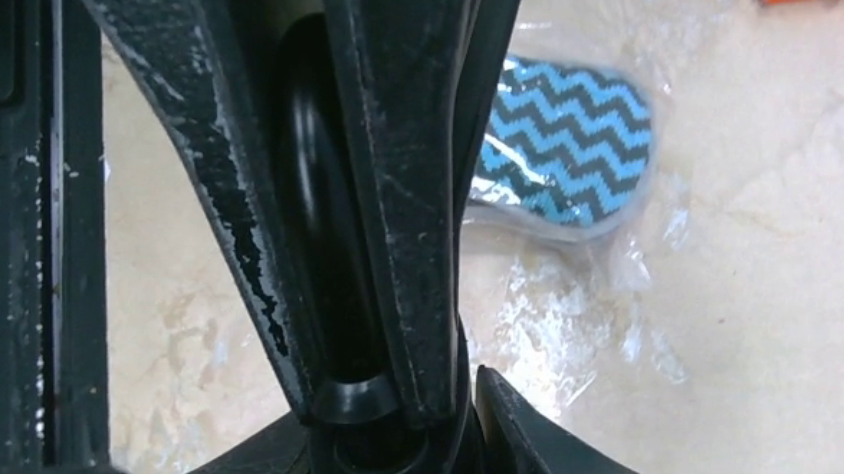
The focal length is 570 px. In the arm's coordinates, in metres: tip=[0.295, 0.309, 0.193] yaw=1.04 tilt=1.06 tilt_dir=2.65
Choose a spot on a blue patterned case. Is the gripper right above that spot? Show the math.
Blue patterned case: pixel (567, 142)
Where the gripper would land: (418, 378)
Offset right in the picture ~ 0.063 m
Offset up in the picture ~ 0.119 m
Picture right, in the arm's axes = (cos(yaw), sin(yaw)) = (cos(1.04), sin(1.04)) = (0.506, 0.862)
Picture up, in the arm's axes = (-sin(yaw), cos(yaw)) = (-0.862, 0.506)
Move = offset right * picture right + offset up * picture up = 0.063 * (0.506, 0.862) + 0.119 * (-0.862, 0.506) = (-0.071, 0.115) m
Target = tip + move = (0.295, 0.309) + (-0.071, 0.115) = (0.224, 0.424) m
Length of the move = sqrt((-0.071)**2 + 0.115**2) = 0.135 m
Lined up (within 0.02 m)? 0.135 >= 0.02, so no
